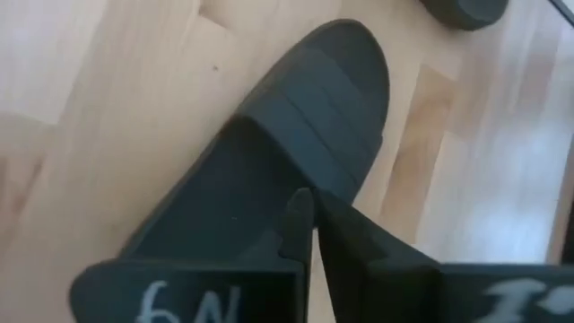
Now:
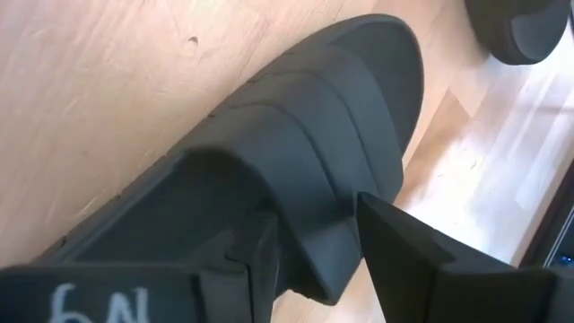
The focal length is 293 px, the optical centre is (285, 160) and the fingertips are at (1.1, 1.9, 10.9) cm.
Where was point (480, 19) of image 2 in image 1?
[432, 4]
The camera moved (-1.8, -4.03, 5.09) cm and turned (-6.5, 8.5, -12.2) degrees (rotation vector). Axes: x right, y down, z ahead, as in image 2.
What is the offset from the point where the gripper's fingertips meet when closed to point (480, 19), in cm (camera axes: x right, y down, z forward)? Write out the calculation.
Same point in image 1: (432, 4)
Lens distortion: small
Without the rotation = (432, 4) rotated by (6.5, -8.5, 12.2) degrees = (420, 2)
Shift in x = 420 - 480 = -60 px
Pixels from centre = 420 - 285 = 135 px
Depth = (focal length * move right - pixels from centre * move ahead) / shift = (293 * (-1.8) - 135 * 5.09) / (-60) = (-527.4 - 687.15) / (-60) = -1214.55 / (-60) = 20.2 cm
Right of the camera: about 13.6 cm
Down from the camera: about -9.9 cm
Offset = (right, down, depth) - fingertips = (13.6, -9.9, 20.2) - (1.1, 1.9, 10.9) = (12.5, -11.8, 9.3) cm
Between the fingers? no
